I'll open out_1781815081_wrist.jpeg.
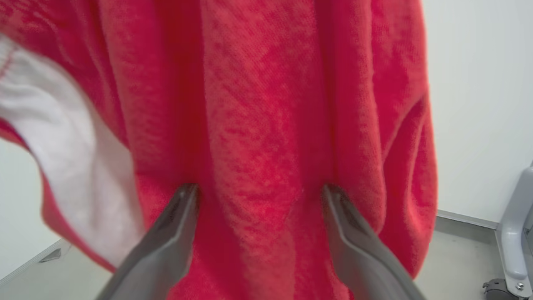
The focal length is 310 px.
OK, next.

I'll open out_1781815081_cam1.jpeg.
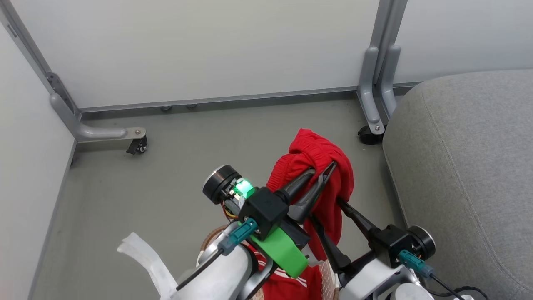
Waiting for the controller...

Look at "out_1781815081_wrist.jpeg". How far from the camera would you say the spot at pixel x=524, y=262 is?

The depth at the spot at pixel x=524, y=262 is 62.4 centimetres.

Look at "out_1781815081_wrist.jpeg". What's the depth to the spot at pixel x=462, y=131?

From the lens, the spot at pixel x=462, y=131 is about 68.3 centimetres away.

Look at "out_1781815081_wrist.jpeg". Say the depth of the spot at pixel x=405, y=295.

The distance between the lens and the spot at pixel x=405, y=295 is 6.9 centimetres.

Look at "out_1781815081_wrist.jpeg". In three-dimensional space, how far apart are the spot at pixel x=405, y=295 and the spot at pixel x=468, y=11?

distance from the spot at pixel x=405, y=295 to the spot at pixel x=468, y=11 is roughly 69.5 centimetres

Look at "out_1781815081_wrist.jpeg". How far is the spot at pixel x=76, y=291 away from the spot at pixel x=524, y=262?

Measured point to point, the spot at pixel x=76, y=291 and the spot at pixel x=524, y=262 are 96.5 centimetres apart.

